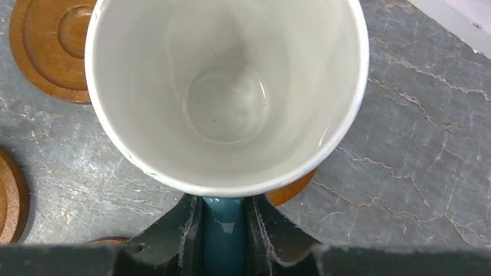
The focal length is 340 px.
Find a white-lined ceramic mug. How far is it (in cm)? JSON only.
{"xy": [227, 43], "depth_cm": 13.7}
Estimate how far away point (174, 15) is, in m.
0.114
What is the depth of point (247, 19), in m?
0.124
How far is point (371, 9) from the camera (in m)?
0.264
